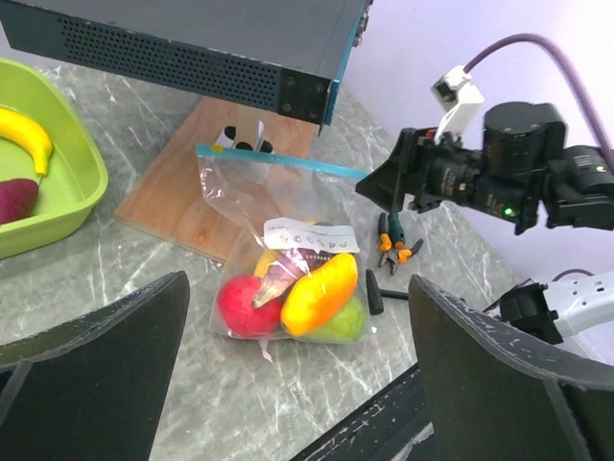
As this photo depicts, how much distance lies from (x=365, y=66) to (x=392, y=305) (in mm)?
662

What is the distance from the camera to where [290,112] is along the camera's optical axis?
0.351m

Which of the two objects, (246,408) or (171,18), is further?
(246,408)

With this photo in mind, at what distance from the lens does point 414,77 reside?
94.7 centimetres

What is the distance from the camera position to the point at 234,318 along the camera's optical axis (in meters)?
0.455

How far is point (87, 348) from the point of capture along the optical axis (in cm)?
8.3

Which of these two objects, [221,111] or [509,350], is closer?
[509,350]

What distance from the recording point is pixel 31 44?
0.356 m

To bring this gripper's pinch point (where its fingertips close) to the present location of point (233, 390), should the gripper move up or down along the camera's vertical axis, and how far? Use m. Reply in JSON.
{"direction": "down", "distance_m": 0.163}

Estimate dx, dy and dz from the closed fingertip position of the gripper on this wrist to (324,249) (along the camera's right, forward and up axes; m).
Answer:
(0.024, 0.340, -0.004)

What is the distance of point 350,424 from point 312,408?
0.173 feet

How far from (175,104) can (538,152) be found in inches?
24.04

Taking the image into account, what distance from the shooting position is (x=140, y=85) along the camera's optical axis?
0.746m

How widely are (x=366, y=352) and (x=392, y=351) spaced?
4.7cm

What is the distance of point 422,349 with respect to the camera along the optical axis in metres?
0.128

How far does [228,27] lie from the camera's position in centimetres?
35.6

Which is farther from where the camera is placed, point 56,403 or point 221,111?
point 221,111

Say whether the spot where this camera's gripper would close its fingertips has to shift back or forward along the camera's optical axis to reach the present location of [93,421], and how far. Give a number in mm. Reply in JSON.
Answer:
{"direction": "back", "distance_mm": 64}

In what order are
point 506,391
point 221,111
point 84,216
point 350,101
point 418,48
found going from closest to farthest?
point 506,391
point 84,216
point 221,111
point 418,48
point 350,101

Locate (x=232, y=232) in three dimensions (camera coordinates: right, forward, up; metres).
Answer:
(-0.107, 0.601, -0.004)

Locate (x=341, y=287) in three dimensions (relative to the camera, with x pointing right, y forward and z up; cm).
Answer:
(3.9, 47.5, -6.5)

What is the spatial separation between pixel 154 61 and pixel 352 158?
22.94 inches

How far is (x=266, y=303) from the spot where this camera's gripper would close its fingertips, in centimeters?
31.5

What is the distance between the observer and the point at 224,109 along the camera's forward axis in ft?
2.573

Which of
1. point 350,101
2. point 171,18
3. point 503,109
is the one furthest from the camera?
point 350,101

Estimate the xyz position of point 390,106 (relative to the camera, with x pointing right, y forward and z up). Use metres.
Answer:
(0.207, 1.013, 0.305)

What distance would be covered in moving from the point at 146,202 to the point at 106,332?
20.40 inches
